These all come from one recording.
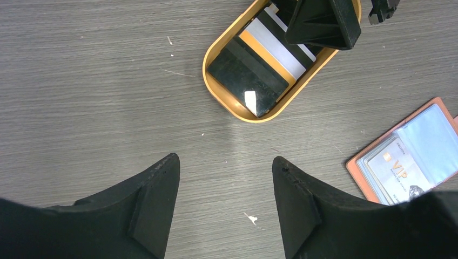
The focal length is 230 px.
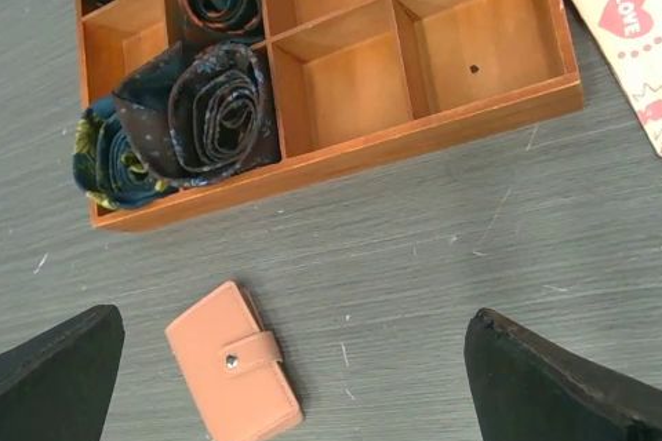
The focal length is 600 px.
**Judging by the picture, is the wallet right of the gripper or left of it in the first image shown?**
right

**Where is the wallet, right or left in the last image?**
left

